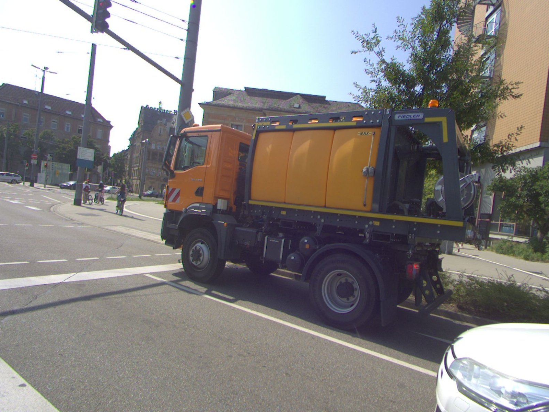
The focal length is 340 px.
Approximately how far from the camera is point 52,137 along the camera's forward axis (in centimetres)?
7353

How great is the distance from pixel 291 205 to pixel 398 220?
1.70 meters

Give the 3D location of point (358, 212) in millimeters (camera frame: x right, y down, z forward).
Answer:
(1191, 86, 4727)

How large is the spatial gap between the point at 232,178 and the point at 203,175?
553 mm

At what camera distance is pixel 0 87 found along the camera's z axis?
7652cm

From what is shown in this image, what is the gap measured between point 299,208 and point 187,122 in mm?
8286

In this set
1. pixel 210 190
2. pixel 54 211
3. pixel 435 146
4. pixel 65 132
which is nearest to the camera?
pixel 435 146

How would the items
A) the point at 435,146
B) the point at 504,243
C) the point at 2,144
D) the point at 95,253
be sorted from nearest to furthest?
the point at 435,146 → the point at 95,253 → the point at 504,243 → the point at 2,144

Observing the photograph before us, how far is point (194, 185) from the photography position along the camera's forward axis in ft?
22.6

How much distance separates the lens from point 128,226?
1517 centimetres

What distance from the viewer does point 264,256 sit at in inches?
309

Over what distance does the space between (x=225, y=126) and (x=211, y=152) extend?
564 mm

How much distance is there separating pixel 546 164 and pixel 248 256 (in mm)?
25350

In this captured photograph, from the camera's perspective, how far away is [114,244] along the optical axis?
9.87 metres

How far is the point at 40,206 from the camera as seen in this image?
20107 mm

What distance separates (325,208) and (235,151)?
2.68 m

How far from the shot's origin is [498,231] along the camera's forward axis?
1117 inches

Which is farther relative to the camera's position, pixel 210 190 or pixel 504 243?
pixel 504 243

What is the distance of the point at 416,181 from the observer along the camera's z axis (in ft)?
21.0

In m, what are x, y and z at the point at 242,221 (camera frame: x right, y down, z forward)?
(-0.67, 0.33, 7.28)

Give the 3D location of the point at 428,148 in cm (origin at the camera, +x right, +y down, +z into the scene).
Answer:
(269, -96, 584)

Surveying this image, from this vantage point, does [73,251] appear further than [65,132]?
No
